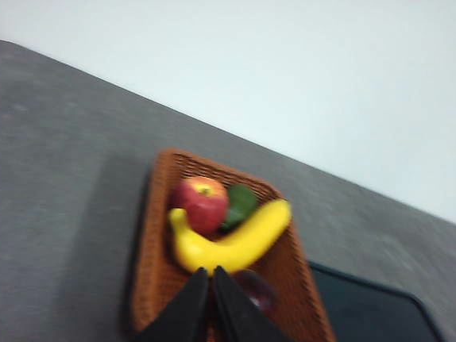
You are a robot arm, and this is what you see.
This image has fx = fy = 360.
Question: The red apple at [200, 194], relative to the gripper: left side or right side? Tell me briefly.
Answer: Confirmed: left.

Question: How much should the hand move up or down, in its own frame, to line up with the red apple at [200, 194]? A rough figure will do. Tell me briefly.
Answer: It's 74 mm down.

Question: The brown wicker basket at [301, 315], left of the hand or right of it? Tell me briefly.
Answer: Pretty sure it's right.

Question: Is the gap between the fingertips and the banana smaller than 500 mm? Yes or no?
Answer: Yes

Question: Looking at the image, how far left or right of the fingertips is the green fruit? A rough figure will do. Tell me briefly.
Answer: Should be 39 mm to the right.

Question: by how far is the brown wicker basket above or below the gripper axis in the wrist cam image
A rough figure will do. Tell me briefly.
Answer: Just 180 mm down.

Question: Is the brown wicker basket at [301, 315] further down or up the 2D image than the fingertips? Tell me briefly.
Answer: In the 2D image, the brown wicker basket at [301, 315] appears further down.

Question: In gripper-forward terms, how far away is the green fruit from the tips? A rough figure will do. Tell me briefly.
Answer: The green fruit: 321 mm.

